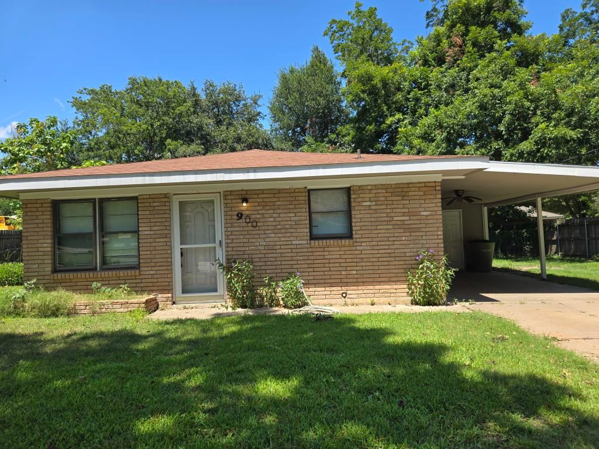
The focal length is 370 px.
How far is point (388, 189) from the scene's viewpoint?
7395 millimetres

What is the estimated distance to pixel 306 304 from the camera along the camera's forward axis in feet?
23.5

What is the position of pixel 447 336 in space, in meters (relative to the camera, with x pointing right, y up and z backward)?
(1.91, -1.45, -4.76)

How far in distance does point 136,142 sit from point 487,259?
2497 cm

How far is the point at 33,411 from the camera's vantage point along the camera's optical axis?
9.78ft

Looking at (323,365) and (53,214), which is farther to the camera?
(53,214)

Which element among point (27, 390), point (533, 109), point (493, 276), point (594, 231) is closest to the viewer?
point (27, 390)

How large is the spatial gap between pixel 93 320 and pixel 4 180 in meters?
3.21

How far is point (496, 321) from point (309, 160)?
15.2ft

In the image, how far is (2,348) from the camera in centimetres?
470

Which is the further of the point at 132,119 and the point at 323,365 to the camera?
the point at 132,119

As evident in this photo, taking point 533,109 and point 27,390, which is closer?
point 27,390

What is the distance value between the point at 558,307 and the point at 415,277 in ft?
8.42

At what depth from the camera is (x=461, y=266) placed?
13.9 metres

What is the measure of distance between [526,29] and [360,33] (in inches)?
354

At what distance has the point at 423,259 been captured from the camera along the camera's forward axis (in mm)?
7156

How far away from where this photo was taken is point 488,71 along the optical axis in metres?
15.8

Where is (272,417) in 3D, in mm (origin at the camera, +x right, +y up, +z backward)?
(-210, -1486, -2830)

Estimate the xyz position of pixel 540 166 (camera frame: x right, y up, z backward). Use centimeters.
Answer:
(460, 110, -701)

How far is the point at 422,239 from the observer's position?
734cm

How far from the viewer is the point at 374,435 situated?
2564mm

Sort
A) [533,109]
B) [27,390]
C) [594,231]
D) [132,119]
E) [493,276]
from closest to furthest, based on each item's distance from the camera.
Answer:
[27,390] → [493,276] → [533,109] → [594,231] → [132,119]

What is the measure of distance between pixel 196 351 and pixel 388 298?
13.8 ft
